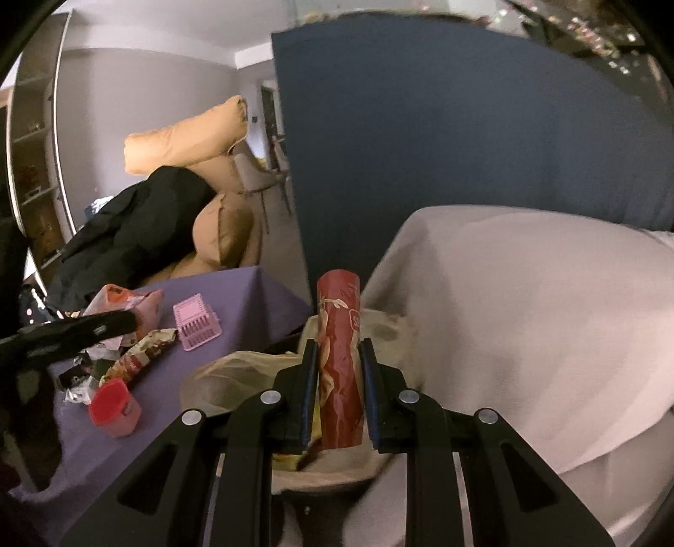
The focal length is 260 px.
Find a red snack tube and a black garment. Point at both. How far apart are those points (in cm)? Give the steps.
Red snack tube: at (340, 386), depth ~ 9.8 cm
Black garment: at (141, 230), depth ~ 58.6 cm
Difference across the image ~ 60.1 cm
Depth difference = 58.6 - 9.8 = 48.8 cm
Distance = sqrt(difference across the image**2 + depth difference**2) = sqrt(60.1**2 + 48.8**2) = 77.4 cm
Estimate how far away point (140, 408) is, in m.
0.204
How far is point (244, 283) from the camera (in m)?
0.427
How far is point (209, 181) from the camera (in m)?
0.853
